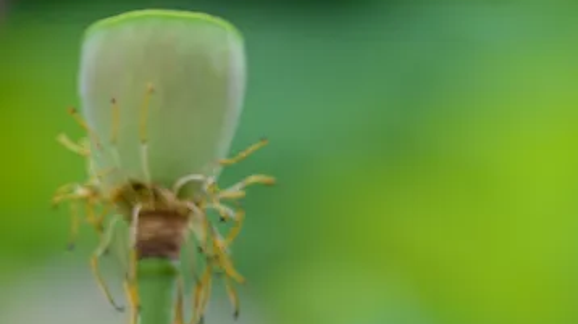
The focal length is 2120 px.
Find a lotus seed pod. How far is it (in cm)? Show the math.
Location: (162, 97)
Opposite edges: (149, 182), (173, 12)
Span in pixels = √((173 − 149)² + (182 − 12)²) = 172 px
Physical span ≈ 4.5 cm
Depth = focal length × physical span / span in pixels = 2120 × 4.5 / 172 = 55.5 cm
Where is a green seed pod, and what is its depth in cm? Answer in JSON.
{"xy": [163, 152], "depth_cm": 55.6}
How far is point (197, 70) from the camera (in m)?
0.547
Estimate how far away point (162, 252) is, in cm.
55.3
